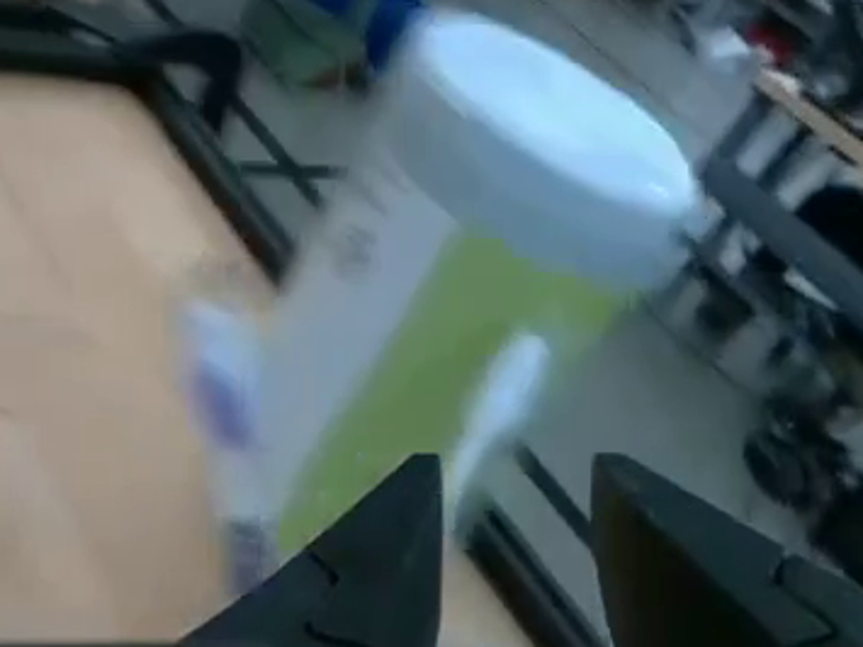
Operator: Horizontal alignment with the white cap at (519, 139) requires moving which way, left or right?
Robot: Right
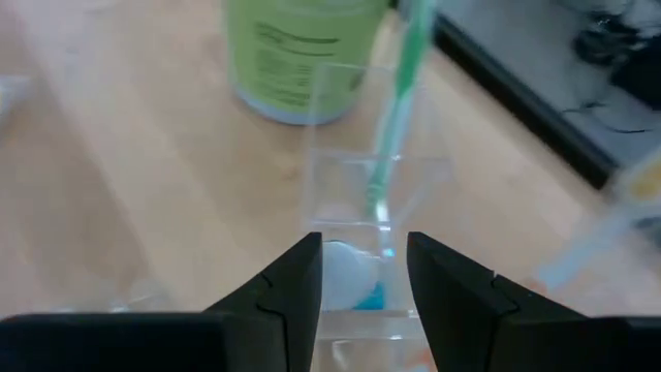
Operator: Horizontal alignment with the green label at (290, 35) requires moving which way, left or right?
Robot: Left
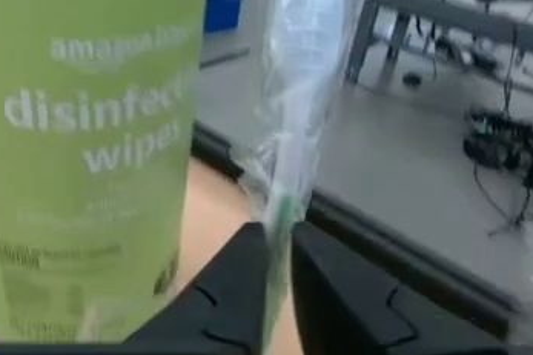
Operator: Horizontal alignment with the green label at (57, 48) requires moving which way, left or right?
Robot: Left
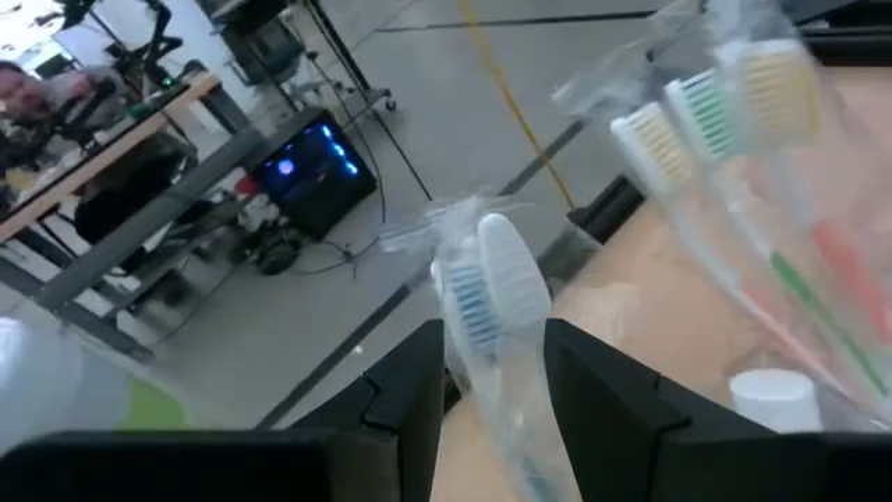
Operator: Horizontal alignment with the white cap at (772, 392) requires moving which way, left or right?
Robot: Right
